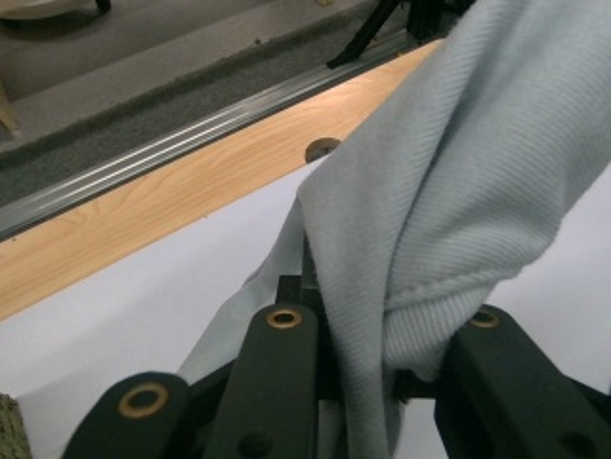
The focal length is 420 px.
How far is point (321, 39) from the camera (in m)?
1.474
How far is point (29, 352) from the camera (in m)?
0.336
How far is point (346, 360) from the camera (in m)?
0.077
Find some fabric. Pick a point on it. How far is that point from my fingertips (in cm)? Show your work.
Where the fingertips would meet: at (348, 257), depth: about 11.4 cm
Fabric: at (432, 205), depth: about 7.0 cm
Ahead = object depth - fingertip depth = 7.0 - 11.4 = -4.4 cm
Right of the fingertips: about 1.0 cm
Down from the fingertips: about -1.2 cm
Total distance = sqrt(ahead^2 + right^2 + down^2) = sqrt((-4.4)^2 + 1.0^2 + (-1.2)^2) = 4.7 cm
